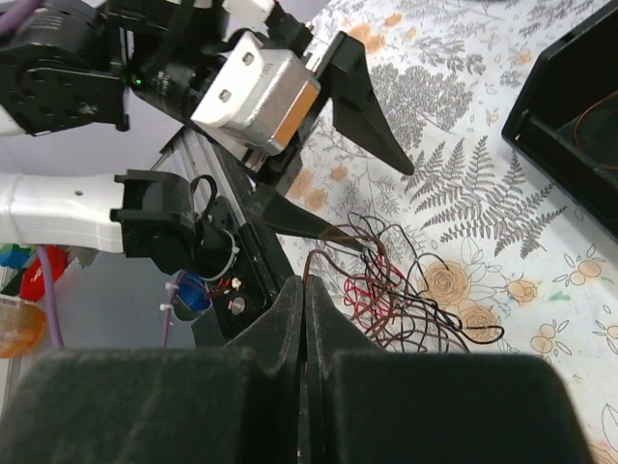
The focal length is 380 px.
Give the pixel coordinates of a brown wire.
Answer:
(307, 264)

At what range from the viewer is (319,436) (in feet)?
0.198

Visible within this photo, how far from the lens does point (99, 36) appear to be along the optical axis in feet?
0.764

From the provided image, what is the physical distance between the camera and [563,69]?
25.6 cm

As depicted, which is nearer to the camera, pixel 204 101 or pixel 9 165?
pixel 204 101

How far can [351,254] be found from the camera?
0.371m

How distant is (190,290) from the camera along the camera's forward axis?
466mm

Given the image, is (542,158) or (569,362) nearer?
(569,362)

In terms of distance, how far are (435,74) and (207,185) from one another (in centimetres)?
34.3

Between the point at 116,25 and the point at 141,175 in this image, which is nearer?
the point at 116,25

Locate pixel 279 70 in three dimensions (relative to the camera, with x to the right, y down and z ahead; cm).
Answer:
(-1.3, -7.1, 16.1)

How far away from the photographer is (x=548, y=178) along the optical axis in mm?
278

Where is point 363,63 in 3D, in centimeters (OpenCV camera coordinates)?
(3.3, -10.4, 22.8)

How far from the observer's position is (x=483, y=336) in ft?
0.906

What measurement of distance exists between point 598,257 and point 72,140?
0.698m

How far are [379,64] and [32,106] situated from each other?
36.3cm

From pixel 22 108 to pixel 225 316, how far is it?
275mm

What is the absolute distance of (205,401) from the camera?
0.031m
